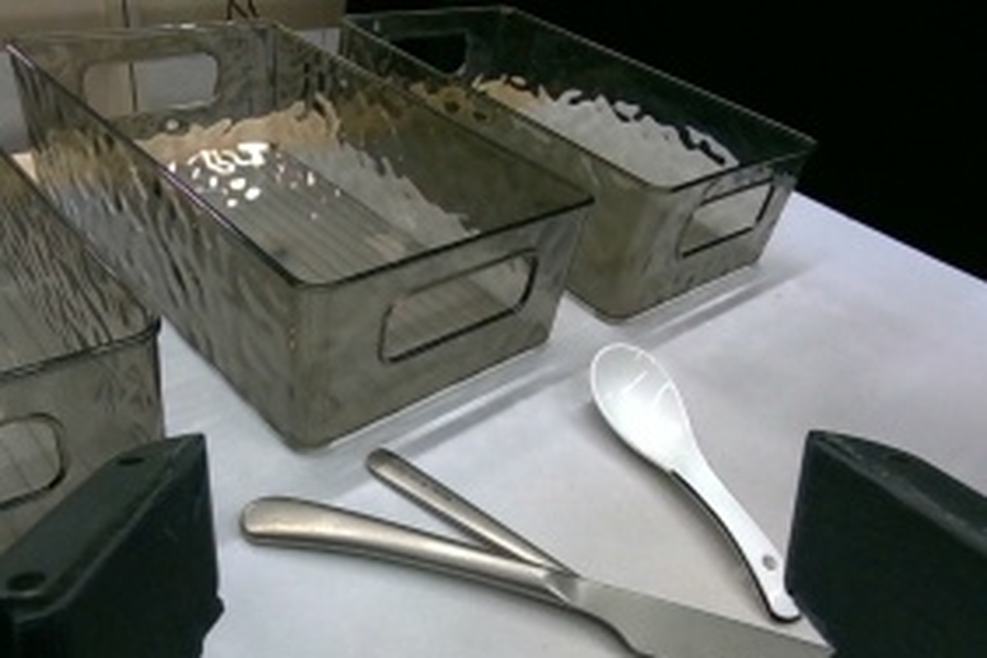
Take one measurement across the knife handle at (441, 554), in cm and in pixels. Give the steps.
Physical span ≈ 11.4 cm
Opposite edges: (243, 513), (565, 580)
Span in the image = √((565 - 243)² + (580 - 513)²) = 329 px
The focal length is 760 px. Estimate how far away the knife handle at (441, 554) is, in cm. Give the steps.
Distance from the camera = focal length × physical span / span in the image = 760 × 11.4 / 329 = 26.3 cm
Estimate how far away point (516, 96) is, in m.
0.583
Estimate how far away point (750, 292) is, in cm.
44.8
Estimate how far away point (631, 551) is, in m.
0.284
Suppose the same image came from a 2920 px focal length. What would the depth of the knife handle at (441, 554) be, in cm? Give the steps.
Distance from the camera = focal length × physical span / span in the image = 2920 × 11.4 / 329 = 101.2 cm
